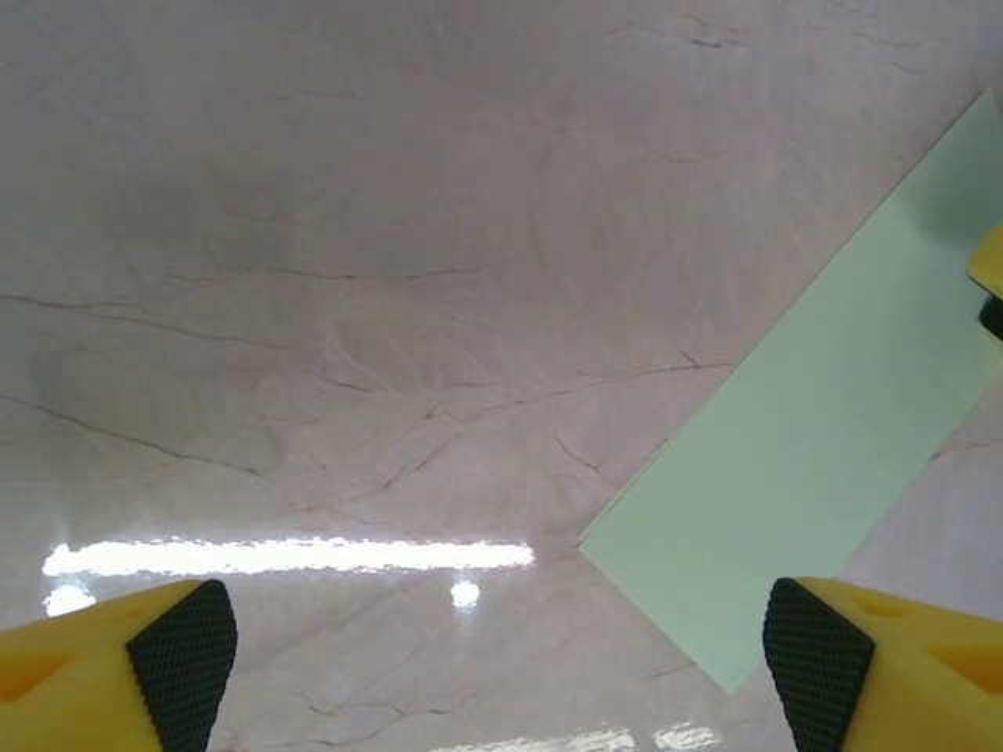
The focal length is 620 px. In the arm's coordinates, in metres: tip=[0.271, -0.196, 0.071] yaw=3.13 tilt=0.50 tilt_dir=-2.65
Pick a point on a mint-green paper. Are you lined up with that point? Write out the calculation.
Mint-green paper: at (778, 477)
Spot straight below the gripper: (393, 486)
Gap right in the picture ≈ 0.122 m
Gap up in the picture ≈ -0.020 m
Picture right, in the arm's axes = (cos(yaw), sin(yaw)) = (cos(3.13), sin(3.13)) = (-1.000, 0.012)
Picture up, in the arm's axes = (-sin(yaw), cos(yaw)) = (-0.012, -1.000)
Move = gap right · picture right + gap up · picture up = 0.122 · (-1.000, 0.012) + (-0.020) · (-0.012, -1.000) = (-0.122, 0.021) m
Goal = tip + move = (0.271, -0.196) + (-0.122, 0.021) = (0.149, -0.175) m
Distance to move = √((-0.122)² + 0.021²) = 0.124 m
Lined up (within 0.02 m)? 0.124 ≥ 0.02, so no
